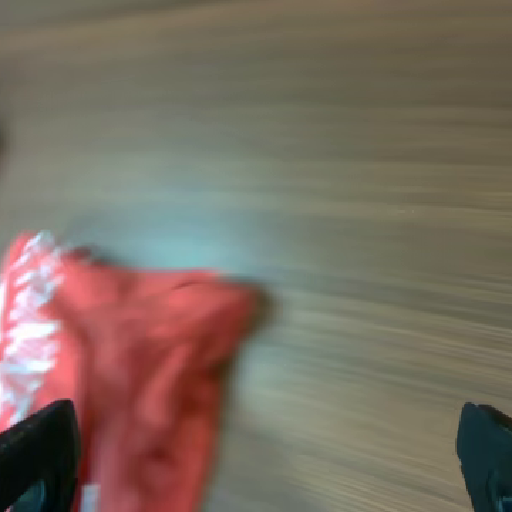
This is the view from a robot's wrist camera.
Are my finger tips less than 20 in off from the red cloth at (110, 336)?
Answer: Yes.
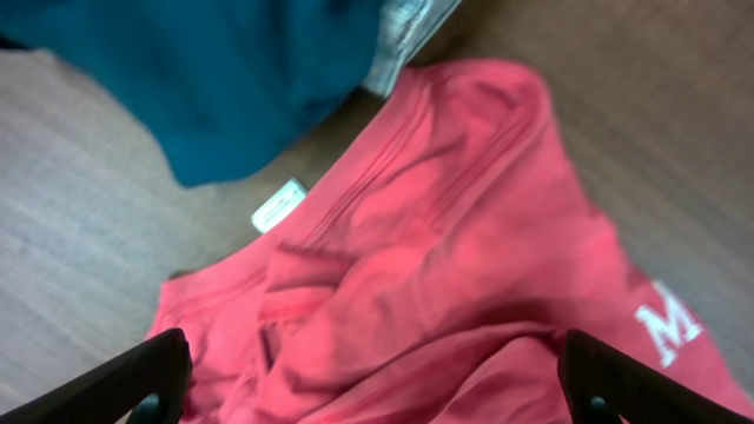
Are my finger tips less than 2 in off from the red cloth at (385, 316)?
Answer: No.
